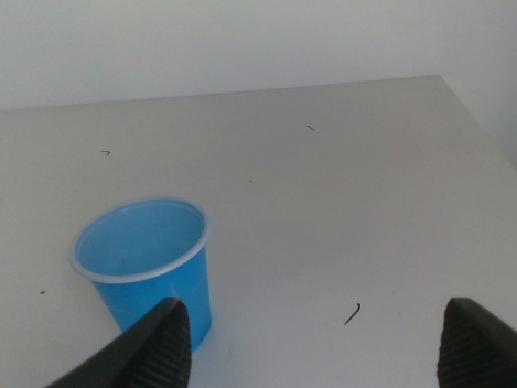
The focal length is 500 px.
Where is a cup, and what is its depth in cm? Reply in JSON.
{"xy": [137, 252], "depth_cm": 29.5}
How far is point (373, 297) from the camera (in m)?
0.321
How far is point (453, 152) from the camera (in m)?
0.468
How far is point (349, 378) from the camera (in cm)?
27.2
